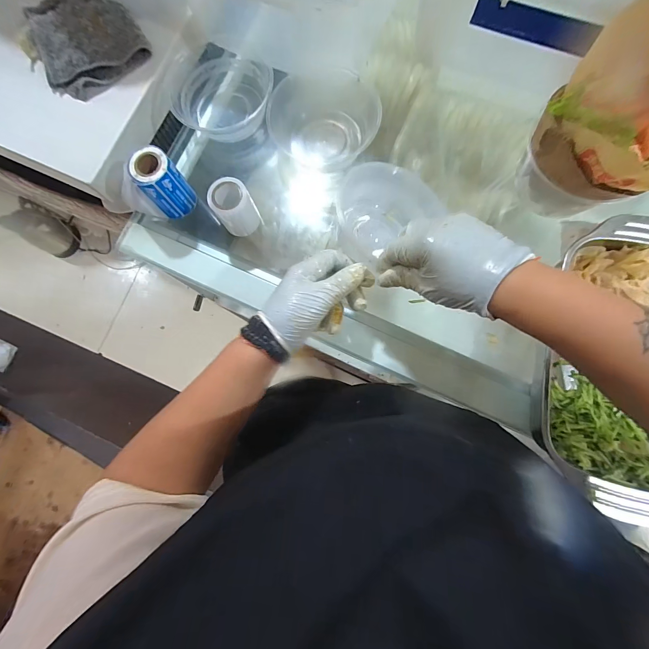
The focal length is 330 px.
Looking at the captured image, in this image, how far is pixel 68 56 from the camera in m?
0.439

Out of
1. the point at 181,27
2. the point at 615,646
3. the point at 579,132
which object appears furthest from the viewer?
the point at 181,27

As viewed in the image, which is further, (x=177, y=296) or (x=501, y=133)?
(x=177, y=296)

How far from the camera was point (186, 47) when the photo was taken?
19.09 inches

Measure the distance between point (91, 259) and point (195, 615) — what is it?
1854 mm

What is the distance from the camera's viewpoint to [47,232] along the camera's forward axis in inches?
58.28

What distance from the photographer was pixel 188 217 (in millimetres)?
462

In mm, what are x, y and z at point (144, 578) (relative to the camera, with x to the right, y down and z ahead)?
(-94, 133, 175)

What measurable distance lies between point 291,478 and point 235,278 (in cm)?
28.1

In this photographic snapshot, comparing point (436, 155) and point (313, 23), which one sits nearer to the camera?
point (313, 23)

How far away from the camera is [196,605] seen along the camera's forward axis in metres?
0.164

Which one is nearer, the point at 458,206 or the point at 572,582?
the point at 572,582

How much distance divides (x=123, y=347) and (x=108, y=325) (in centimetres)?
12.0

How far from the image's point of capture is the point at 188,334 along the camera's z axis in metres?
1.470

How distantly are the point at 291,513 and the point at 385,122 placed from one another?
637 millimetres

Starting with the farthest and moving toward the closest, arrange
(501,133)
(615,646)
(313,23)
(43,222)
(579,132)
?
1. (43,222)
2. (501,133)
3. (313,23)
4. (579,132)
5. (615,646)

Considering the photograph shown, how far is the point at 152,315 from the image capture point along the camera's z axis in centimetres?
148.7

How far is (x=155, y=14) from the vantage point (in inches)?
18.63

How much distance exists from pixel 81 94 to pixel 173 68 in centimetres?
13.0

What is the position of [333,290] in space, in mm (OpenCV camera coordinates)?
(9, -34, 330)

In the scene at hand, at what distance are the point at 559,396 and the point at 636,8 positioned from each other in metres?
0.390

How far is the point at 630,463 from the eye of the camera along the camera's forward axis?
14.00 inches

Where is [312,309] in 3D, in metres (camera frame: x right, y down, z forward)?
(-0.012, -0.014, 0.326)
